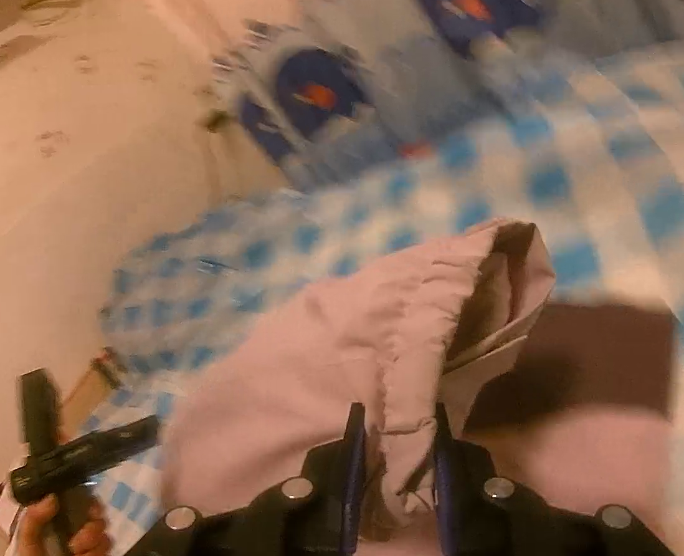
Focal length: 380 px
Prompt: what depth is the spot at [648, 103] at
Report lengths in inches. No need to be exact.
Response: 14 inches

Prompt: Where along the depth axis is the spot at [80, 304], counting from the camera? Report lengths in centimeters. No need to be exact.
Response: 91 centimeters

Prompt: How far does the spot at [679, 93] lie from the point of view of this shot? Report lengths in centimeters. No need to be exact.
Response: 34 centimeters

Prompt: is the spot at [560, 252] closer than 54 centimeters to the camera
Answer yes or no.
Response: Yes

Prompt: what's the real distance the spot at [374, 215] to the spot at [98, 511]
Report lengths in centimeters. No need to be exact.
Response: 57 centimeters

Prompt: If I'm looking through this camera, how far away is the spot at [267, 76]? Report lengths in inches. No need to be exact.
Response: 31 inches

